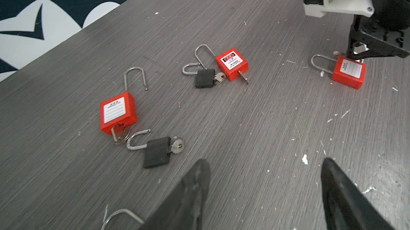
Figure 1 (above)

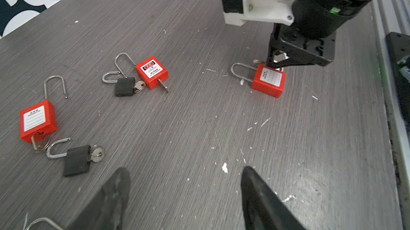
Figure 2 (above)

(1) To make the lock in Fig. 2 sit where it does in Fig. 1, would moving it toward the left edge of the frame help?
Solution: no
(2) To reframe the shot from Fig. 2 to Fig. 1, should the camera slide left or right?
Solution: left
